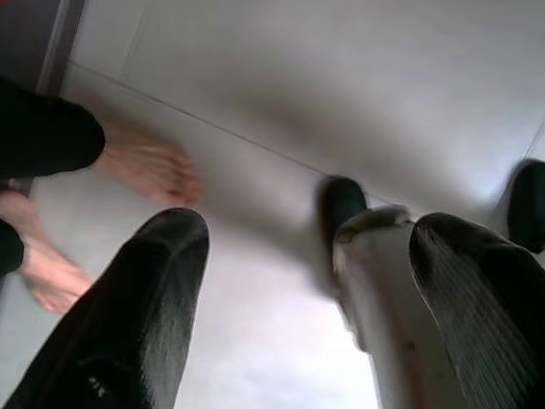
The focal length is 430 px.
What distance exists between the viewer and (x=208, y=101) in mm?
610

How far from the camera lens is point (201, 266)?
0.10 m

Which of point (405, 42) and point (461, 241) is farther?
point (405, 42)

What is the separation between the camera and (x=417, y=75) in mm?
582

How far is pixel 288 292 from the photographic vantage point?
0.65m

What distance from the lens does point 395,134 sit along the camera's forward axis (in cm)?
59.5

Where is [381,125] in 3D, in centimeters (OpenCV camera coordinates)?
(15.7, -11.2, 59.4)

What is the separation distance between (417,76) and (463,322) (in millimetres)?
568

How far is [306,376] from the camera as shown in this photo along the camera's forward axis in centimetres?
68.2

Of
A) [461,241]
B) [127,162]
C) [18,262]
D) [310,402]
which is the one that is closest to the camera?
[461,241]

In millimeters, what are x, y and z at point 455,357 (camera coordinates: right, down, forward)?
(37, 31, 82)

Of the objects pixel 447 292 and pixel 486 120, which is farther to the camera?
pixel 486 120

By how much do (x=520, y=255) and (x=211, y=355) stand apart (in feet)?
2.17

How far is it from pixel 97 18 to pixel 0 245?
1.106 ft

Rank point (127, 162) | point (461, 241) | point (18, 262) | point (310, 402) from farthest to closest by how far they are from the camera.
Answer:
point (310, 402) > point (127, 162) > point (18, 262) > point (461, 241)

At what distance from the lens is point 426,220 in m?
0.10

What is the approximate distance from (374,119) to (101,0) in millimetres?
422

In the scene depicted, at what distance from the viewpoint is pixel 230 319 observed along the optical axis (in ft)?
2.17

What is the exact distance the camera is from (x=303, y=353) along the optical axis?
675 millimetres

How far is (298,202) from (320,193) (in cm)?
3.5

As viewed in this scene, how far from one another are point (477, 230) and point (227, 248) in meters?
0.57

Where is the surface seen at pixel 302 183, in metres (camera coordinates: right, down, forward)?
(0.045, -0.031, 0.617)

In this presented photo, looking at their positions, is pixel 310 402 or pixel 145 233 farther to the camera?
pixel 310 402
